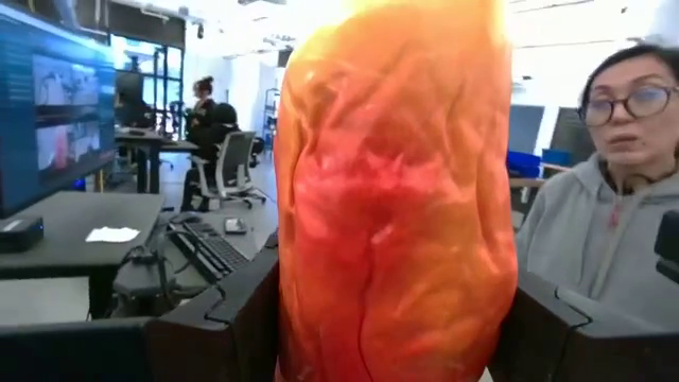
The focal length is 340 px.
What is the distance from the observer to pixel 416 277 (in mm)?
64

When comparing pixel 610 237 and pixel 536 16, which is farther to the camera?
pixel 536 16

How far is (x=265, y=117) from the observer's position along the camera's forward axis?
5.191 meters

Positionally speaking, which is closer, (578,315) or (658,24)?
(578,315)

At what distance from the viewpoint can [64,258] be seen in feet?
2.648

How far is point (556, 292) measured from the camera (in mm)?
71

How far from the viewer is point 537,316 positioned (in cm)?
6.7

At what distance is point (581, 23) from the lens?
3702 mm

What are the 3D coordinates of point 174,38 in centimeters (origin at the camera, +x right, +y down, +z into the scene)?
(-250.7, -232.9, 509.1)

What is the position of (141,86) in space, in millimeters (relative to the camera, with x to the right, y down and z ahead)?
(-1896, -1021, 3218)

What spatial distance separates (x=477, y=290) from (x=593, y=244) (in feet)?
2.488

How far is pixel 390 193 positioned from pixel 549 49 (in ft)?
16.147

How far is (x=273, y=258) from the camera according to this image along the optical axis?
0.301 ft

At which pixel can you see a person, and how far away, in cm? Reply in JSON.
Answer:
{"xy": [605, 212], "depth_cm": 65.9}

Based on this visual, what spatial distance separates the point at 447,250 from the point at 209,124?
12.121 feet

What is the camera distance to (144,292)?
0.388 meters

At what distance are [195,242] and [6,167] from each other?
507 millimetres

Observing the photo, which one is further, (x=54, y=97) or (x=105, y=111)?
(x=105, y=111)
